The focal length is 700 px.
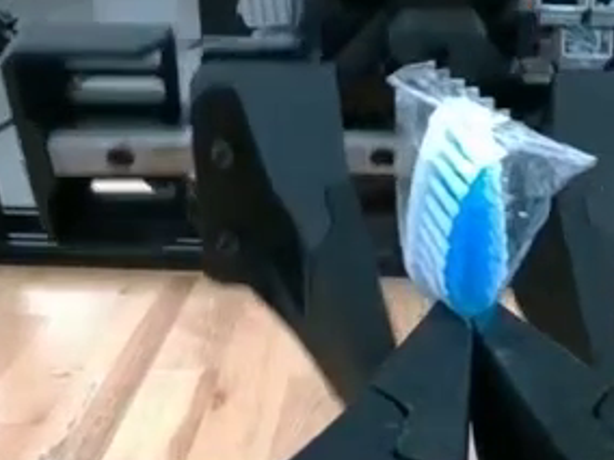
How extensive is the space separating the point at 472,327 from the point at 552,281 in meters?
0.05

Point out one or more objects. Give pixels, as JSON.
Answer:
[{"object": "clear wrapper", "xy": [463, 204]}]

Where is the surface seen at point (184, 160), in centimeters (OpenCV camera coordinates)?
(-2.8, -1.6, 16.8)

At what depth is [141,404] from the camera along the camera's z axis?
0.45 m

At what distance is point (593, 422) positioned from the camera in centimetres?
6.4

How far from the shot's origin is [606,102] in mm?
145

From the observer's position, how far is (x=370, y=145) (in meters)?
0.17

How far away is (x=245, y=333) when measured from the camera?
513 millimetres

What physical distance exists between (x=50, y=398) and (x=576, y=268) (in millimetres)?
408

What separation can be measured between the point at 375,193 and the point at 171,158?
5.0 centimetres

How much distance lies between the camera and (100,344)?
51.3cm

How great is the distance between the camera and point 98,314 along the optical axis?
546 millimetres

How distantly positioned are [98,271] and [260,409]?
226 millimetres

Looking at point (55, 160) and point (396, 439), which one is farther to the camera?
point (55, 160)

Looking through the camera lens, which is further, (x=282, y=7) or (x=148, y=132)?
(x=282, y=7)

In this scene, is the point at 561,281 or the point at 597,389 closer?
the point at 597,389

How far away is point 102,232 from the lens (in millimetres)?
189

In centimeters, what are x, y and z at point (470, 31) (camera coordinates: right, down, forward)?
(4.0, -4.8, 16.5)
